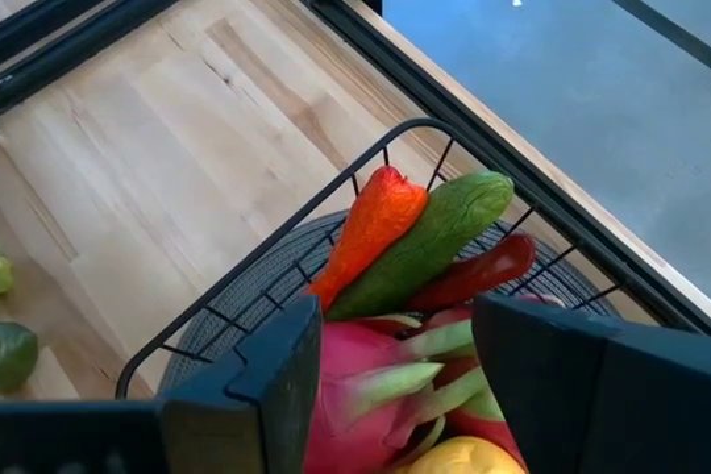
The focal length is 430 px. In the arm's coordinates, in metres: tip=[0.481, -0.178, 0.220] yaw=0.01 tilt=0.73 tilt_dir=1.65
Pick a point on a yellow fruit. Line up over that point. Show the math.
Yellow fruit: at (466, 454)
Where the gripper would land: (395, 354)
Error right in the picture: about 0.034 m
Error up in the picture: about -0.047 m
Picture right, in the arm's axes = (cos(yaw), sin(yaw)) = (cos(0.01), sin(0.01)) = (1.000, 0.010)
Picture up, in the arm's axes = (-sin(yaw), cos(yaw)) = (-0.010, 1.000)
Move = error right * picture right + error up * picture up = 0.034 * (1.000, 0.010) + (-0.047) * (-0.010, 1.000) = (0.034, -0.047) m
Target = tip + move = (0.481, -0.178) + (0.034, -0.047) = (0.515, -0.225) m
Length of the move = sqrt(0.034^2 + (-0.047)^2) = 0.058 m
Lined up already (within 0.02 m)? 0.058 >= 0.02, so no
